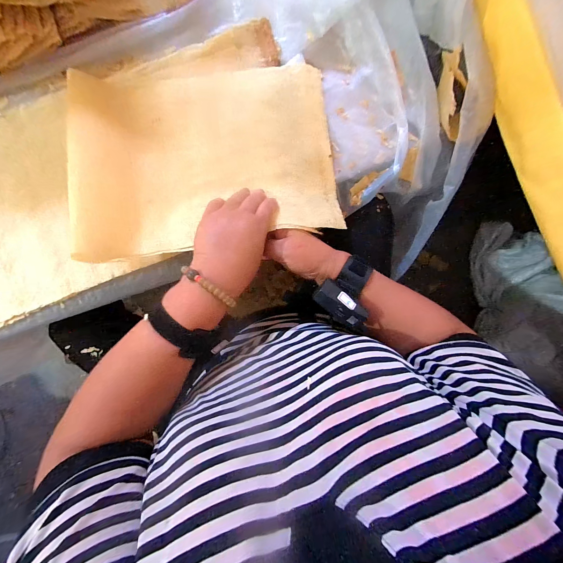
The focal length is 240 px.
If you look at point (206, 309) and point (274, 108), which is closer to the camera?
point (206, 309)

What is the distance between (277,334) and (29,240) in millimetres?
386

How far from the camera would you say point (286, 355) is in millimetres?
298

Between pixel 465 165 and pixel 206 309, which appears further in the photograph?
pixel 465 165

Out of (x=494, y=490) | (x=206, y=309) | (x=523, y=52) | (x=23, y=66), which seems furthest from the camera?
(x=23, y=66)

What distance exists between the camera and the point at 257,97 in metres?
0.359

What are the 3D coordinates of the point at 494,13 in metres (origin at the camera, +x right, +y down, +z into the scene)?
(0.274, -0.346, 0.310)

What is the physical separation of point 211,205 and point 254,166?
0.353 feet

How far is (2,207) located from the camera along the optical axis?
1.143 ft

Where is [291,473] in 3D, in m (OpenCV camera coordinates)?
(0.007, 0.137, 0.171)

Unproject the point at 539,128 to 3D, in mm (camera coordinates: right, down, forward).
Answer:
(317, -188, 296)

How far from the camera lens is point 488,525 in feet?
0.437

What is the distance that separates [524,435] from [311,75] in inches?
19.09

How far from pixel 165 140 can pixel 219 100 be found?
103mm

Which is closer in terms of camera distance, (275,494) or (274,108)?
(275,494)

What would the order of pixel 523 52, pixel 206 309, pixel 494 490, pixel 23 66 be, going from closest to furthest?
pixel 494 490, pixel 206 309, pixel 523 52, pixel 23 66

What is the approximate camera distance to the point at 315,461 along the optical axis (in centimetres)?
17.4

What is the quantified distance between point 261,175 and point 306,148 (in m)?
0.080

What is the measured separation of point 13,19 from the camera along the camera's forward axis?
30.4 cm

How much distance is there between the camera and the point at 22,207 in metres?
0.347

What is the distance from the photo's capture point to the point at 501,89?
12.96 inches

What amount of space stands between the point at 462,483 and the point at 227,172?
1.345ft

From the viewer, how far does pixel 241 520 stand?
151 mm
